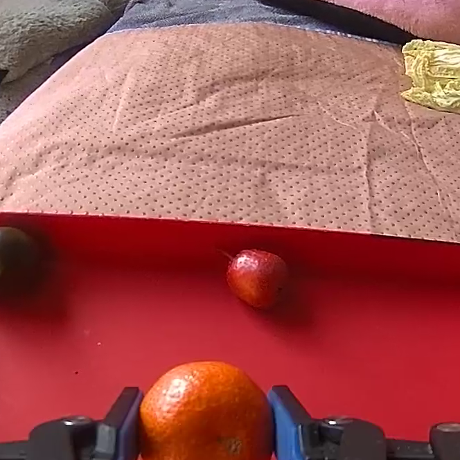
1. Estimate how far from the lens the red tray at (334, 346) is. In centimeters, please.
26.1
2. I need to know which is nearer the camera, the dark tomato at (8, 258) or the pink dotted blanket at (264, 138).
dark tomato
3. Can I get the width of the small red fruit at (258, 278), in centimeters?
3.2
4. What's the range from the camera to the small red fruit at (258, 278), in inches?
10.2
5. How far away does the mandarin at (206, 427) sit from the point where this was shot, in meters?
0.126
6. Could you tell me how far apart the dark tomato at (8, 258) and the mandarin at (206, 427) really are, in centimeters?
16.3
